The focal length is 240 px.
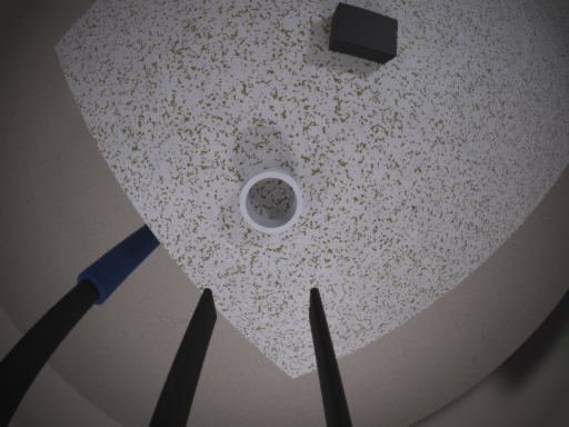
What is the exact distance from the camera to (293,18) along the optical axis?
31.3 cm

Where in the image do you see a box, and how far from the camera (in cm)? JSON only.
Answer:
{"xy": [363, 33], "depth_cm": 28.1}

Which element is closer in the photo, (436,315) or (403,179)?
(403,179)

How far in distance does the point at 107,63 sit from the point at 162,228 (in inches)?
13.58

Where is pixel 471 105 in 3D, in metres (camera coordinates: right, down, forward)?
(0.389, -0.225, 0.360)

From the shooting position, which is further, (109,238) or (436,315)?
(436,315)

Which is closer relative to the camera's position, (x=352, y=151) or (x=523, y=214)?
(x=352, y=151)

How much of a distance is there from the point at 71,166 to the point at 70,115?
0.37m

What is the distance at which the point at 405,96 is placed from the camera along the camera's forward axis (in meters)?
0.36

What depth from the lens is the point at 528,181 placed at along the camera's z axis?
41.4 centimetres

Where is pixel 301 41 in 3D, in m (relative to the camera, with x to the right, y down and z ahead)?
(0.028, -0.282, 0.327)

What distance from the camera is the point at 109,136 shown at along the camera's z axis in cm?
35.0

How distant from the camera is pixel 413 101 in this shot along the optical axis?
0.36m

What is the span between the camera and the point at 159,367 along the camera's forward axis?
1.76 metres

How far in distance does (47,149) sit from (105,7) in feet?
5.59

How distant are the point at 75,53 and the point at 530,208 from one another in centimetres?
120.2

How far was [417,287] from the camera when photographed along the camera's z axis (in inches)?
18.50

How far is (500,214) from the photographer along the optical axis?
0.43 meters
